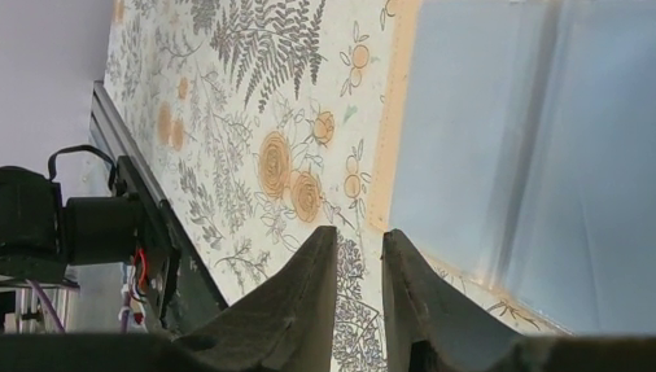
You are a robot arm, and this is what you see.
Depth estimate for the point at x=546, y=149, please.
1: 6.6in
2: 3.2in
Answer:
1
Need to know the nearer one: the point at x=236, y=33 or the point at x=648, y=253.
1: the point at x=648, y=253
2: the point at x=236, y=33
Answer:
1
Measure the point at x=569, y=285 to the point at x=648, y=253, straight line.
1: 0.6in
2: 1.0in
3: 0.4in
Answer:
2
I'd like the distance from the camera to the point at x=512, y=246.
1: 44.4in
2: 13.0in
3: 24.0in
4: 7.0in
Answer:
4
Need the closer of the point at x=224, y=38 and the point at x=298, y=191 to the camera.
1: the point at x=298, y=191
2: the point at x=224, y=38
Answer:
1
i need the depth for the point at x=569, y=285
1: 6.3in
2: 3.0in
3: 13.3in
Answer:
1
how far between the point at x=224, y=38 and the point at x=546, y=149
1: 11.1in
2: 24.2in
Answer:
1
